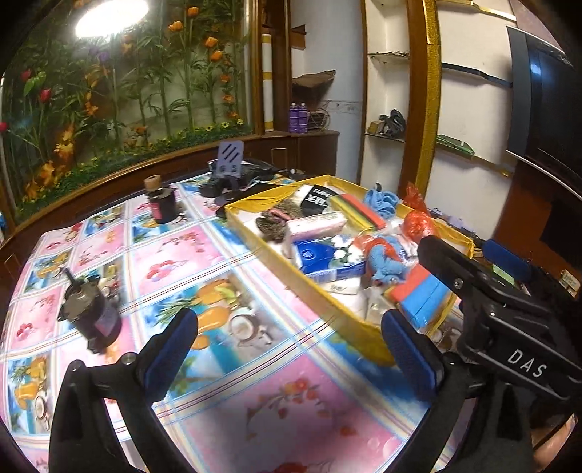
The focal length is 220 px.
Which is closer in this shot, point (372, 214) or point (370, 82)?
point (372, 214)

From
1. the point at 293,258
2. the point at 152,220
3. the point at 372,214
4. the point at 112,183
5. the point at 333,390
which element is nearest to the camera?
the point at 333,390

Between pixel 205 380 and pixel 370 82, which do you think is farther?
pixel 370 82

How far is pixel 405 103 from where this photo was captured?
1.01 m

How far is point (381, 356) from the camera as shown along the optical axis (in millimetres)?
163

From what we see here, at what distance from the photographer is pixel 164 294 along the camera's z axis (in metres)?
0.24

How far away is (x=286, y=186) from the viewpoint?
40.1 centimetres

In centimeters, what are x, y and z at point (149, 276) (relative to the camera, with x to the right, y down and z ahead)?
(-19.7, 4.4, 26.8)

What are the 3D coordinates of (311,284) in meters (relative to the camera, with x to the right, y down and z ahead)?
(0.020, 0.036, 0.202)

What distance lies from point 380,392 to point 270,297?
0.505ft

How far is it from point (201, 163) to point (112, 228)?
0.96 m

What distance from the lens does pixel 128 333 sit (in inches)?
7.48

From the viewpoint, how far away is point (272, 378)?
16.7 centimetres

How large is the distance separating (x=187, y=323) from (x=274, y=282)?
0.569 ft

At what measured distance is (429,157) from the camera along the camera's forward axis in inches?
40.16

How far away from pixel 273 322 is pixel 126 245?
31.1 cm

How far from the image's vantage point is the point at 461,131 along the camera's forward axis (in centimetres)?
82.9

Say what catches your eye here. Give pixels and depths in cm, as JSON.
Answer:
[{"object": "blue cloth", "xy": [382, 200], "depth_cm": 33.8}, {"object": "pink pack", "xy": [317, 226], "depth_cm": 26.2}, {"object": "red plastic bag", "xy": [418, 226], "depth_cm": 25.5}, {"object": "yellow-rimmed tray", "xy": [283, 274], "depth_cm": 24.9}, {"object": "phone stand", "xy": [229, 164], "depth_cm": 42.8}, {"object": "floral tablecloth", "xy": [182, 262], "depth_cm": 29.3}]
